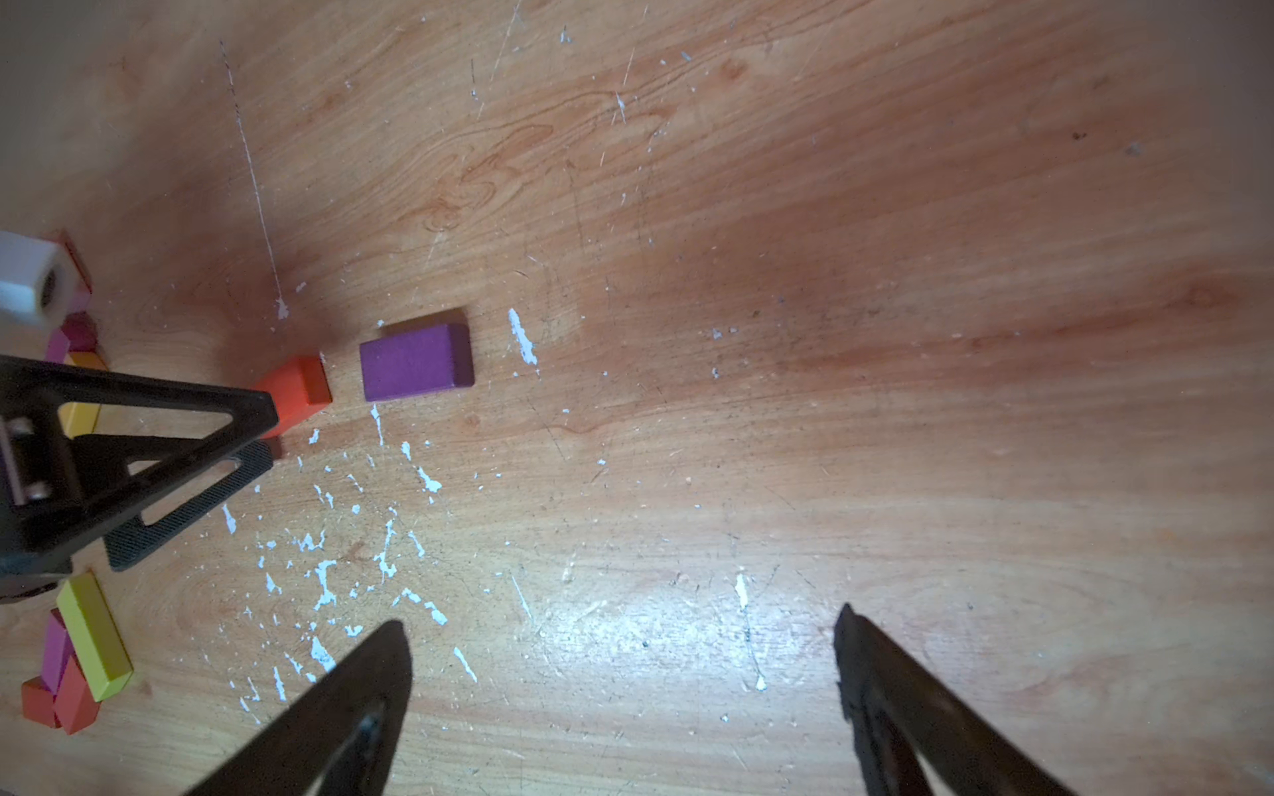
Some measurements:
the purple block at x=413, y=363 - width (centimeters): 2.8
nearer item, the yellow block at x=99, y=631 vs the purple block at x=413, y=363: purple block
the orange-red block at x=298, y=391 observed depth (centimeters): 24.7
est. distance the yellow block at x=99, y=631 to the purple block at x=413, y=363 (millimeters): 385
